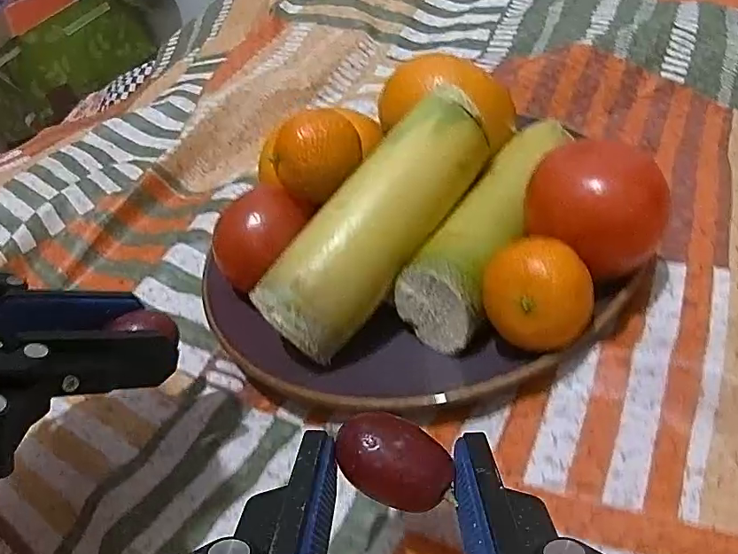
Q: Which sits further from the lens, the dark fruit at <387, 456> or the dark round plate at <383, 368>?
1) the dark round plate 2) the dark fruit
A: 1) the dark round plate
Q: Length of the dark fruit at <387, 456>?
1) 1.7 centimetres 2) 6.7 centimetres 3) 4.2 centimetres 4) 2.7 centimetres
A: 4) 2.7 centimetres
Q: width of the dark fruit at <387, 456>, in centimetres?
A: 1.9 centimetres.
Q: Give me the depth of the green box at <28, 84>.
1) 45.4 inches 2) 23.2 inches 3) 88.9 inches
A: 1) 45.4 inches
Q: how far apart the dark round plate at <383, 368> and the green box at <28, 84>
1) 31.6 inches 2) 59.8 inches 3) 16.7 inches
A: 2) 59.8 inches
